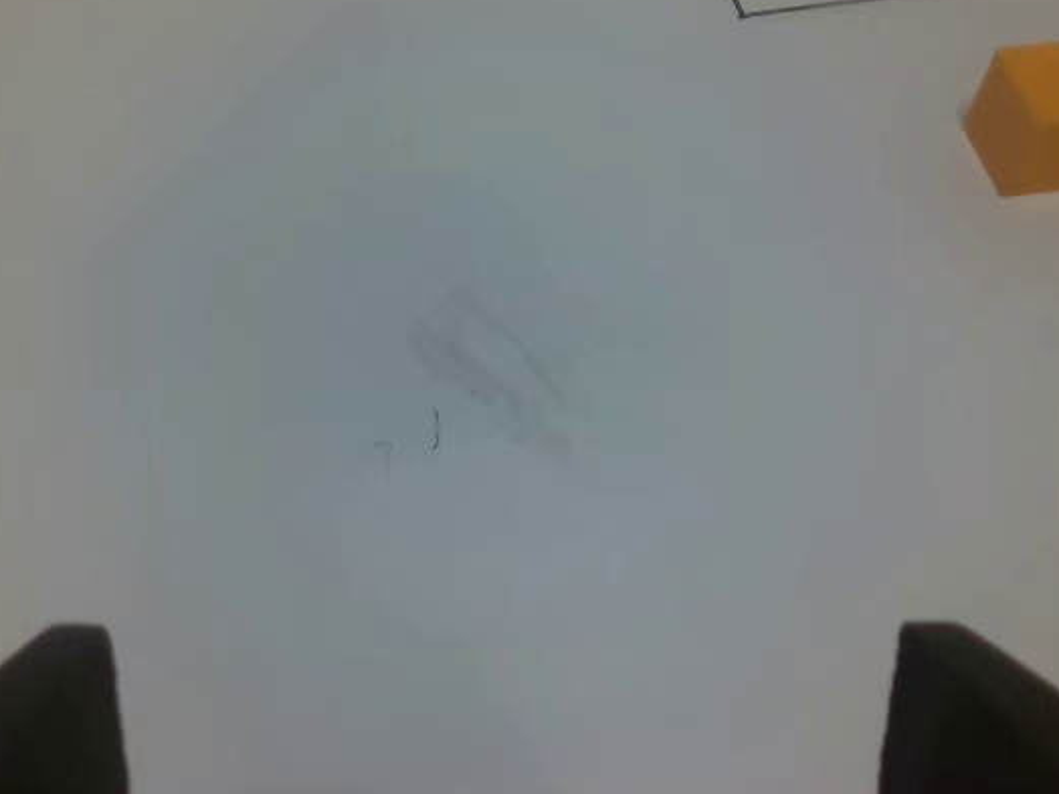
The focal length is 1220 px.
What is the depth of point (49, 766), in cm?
10.2
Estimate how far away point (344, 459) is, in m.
0.402
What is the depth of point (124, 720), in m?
0.354
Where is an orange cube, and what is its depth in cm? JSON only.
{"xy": [1043, 114], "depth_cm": 44.2}
